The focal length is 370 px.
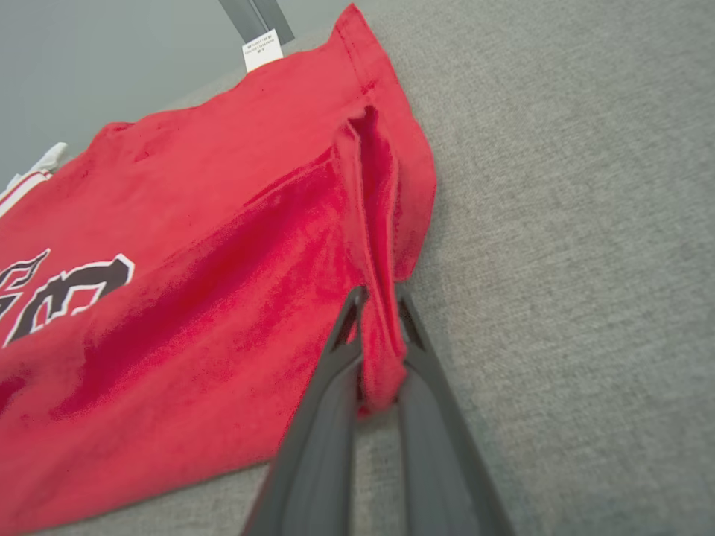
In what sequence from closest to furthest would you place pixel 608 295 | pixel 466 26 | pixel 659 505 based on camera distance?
pixel 659 505 < pixel 608 295 < pixel 466 26

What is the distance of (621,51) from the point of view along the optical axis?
0.445ft

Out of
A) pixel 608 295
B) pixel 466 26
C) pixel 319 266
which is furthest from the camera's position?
pixel 466 26

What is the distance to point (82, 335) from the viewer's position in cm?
13.5

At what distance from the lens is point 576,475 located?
79mm

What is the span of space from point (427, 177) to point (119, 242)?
0.148 m

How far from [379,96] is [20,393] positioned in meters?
0.192

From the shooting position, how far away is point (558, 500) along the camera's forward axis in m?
0.078

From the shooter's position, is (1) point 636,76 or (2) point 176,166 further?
(2) point 176,166

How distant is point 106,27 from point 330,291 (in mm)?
535

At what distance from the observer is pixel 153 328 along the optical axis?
0.134 meters

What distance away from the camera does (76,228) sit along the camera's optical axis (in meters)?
0.201

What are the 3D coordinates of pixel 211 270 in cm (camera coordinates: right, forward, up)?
(-5.2, 13.2, -0.1)

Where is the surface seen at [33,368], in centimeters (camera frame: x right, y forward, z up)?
(-12.7, 14.1, -4.0)

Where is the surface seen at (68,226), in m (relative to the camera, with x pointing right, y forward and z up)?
(-0.164, 0.206, 0.023)

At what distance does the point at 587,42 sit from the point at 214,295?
17.9 centimetres

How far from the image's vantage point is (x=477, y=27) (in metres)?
0.180

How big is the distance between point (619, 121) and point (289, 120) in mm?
136

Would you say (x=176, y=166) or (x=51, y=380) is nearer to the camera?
(x=51, y=380)

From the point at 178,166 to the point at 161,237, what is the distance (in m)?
0.051

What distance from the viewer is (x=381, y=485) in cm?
9.2

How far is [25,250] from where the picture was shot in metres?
0.212

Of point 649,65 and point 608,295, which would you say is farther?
point 649,65
